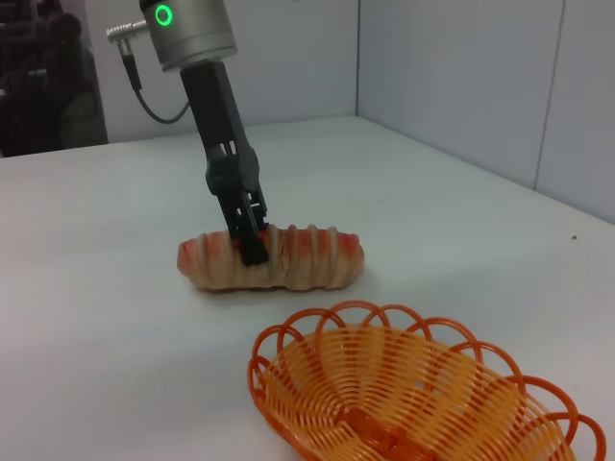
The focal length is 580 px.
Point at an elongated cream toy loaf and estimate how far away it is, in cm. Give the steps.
Position in the image: (312, 258)
Edge pixels: (178, 257), (363, 257)
Span in pixels = 363 - 178 = 185 px
Real span: about 14.5 cm
Depth = focal length * real span / span in pixels = 580 * 14.5 / 185 = 45.5 cm
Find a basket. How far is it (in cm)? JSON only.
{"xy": [357, 391], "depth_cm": 32.8}
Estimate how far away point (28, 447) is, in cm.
31.5
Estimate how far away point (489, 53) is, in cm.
68.6
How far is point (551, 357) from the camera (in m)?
0.378
